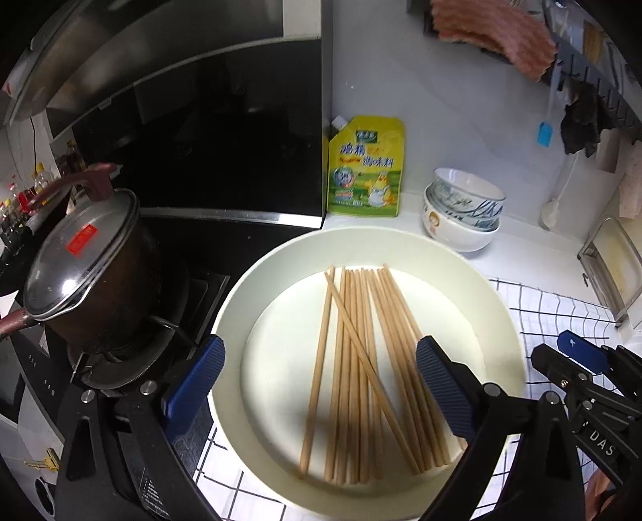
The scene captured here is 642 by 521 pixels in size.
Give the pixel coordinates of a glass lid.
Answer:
(88,256)

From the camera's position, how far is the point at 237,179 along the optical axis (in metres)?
0.37

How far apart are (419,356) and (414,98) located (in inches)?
14.60

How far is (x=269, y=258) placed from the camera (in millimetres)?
245

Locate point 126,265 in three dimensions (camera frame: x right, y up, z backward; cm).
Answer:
(-18.2, 0.4, -17.9)

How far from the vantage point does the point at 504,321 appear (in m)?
0.20

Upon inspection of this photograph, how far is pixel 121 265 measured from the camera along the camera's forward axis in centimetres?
17.0

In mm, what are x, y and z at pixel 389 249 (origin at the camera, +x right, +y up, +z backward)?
(83, 24, -287)

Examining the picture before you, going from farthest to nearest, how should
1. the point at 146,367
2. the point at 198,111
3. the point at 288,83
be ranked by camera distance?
the point at 198,111
the point at 288,83
the point at 146,367

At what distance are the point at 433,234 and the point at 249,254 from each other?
282 mm

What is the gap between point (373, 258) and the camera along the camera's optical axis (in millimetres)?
299

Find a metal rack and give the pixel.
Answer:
(614, 268)

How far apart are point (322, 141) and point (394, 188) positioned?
15.4 centimetres

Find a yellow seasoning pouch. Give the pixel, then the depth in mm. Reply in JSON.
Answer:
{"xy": [365, 168], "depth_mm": 378}

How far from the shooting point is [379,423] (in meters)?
0.18

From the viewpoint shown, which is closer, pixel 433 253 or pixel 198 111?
pixel 433 253

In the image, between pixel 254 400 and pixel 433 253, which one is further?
pixel 433 253

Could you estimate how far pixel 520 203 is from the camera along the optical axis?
0.36m

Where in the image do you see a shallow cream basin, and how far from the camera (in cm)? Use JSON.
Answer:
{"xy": [372, 240], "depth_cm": 28.3}

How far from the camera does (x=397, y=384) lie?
211 mm

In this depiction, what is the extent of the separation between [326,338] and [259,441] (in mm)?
125
